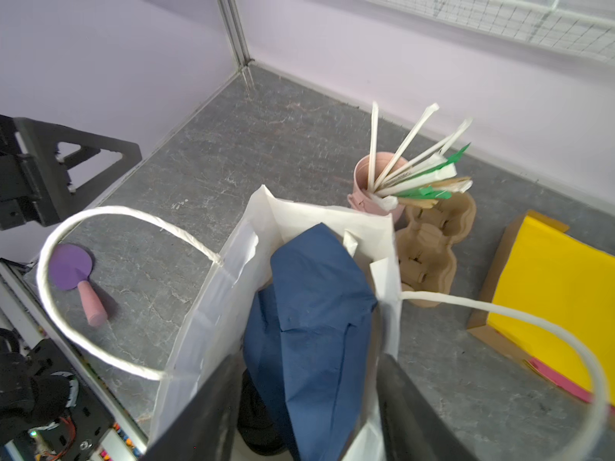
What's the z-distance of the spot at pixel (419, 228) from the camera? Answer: The depth is 42.7 cm.
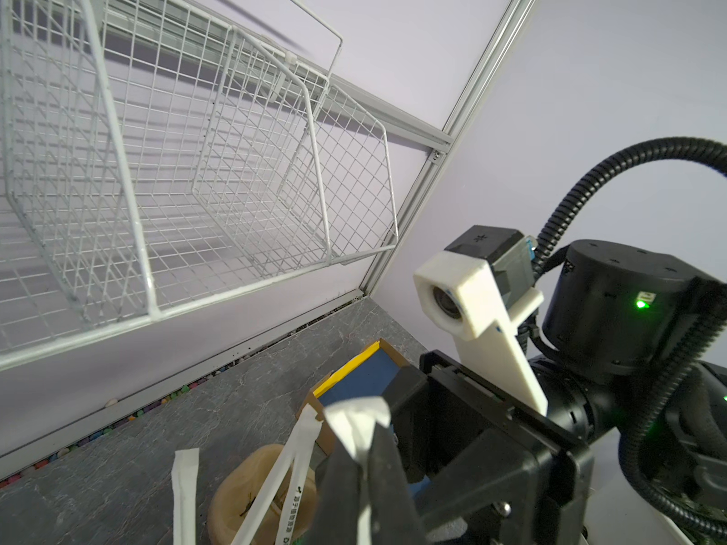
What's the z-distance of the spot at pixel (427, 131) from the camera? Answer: The depth is 54.2 cm.
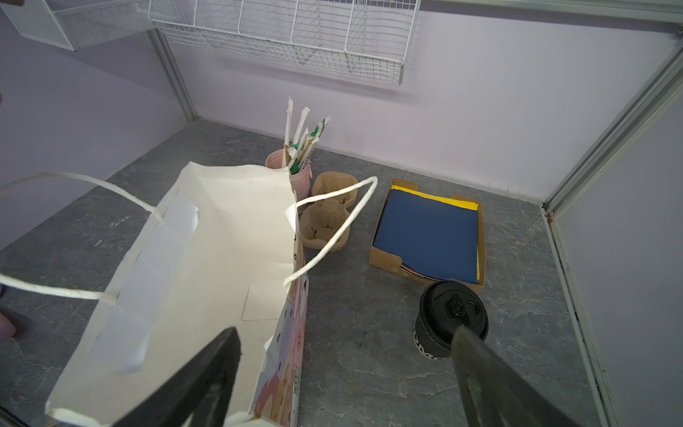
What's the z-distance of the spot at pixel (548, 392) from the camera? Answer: The depth is 36.6 cm.
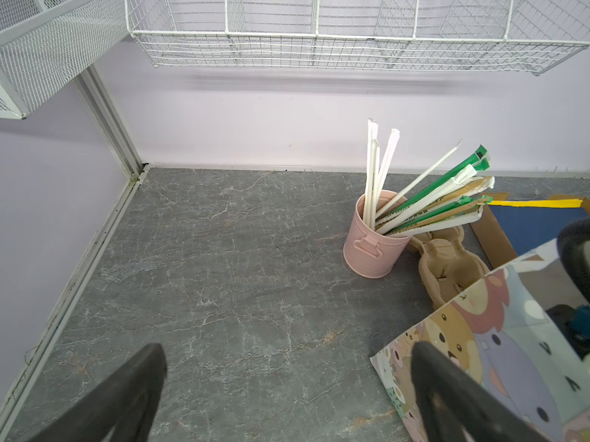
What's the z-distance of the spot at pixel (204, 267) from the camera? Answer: The depth is 44.8 cm.
